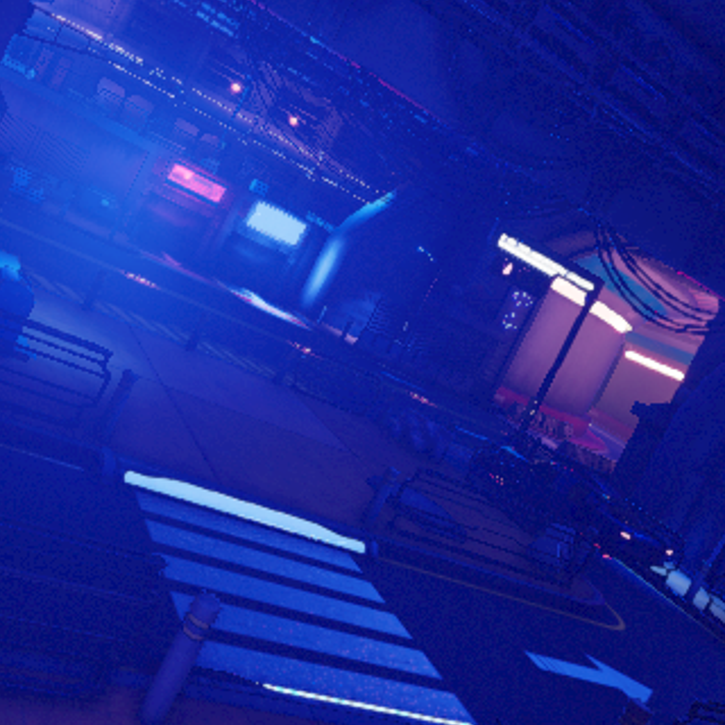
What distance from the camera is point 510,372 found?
1783 inches

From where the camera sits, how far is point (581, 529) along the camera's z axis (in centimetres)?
1594

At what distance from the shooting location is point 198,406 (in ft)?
47.1

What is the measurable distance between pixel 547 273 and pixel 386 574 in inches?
637

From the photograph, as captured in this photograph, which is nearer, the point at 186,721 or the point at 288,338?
the point at 186,721

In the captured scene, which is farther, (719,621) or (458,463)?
(458,463)

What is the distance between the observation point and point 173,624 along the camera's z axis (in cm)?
785

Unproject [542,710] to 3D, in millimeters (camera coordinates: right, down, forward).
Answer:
(2200, 4388, 11014)

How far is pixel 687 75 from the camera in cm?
2003

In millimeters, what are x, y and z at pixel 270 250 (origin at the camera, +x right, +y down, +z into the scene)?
(-5311, -6447, 40177)

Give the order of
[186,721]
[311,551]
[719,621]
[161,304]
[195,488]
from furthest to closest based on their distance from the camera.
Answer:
[161,304] → [719,621] → [311,551] → [195,488] → [186,721]

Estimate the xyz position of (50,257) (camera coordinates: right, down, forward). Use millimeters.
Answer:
(-9634, -3224, 20956)

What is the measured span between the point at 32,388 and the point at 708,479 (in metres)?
21.6

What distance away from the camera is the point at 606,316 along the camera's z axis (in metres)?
50.1

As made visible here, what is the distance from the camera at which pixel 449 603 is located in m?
12.7

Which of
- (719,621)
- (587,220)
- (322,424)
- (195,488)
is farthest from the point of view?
(587,220)

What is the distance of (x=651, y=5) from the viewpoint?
57.8 feet

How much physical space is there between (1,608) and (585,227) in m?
36.9

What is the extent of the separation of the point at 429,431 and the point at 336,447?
4890 mm

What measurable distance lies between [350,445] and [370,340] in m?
19.9

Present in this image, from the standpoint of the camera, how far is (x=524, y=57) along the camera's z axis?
15.9 metres

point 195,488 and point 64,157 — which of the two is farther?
point 64,157

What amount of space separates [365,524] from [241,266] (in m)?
28.5
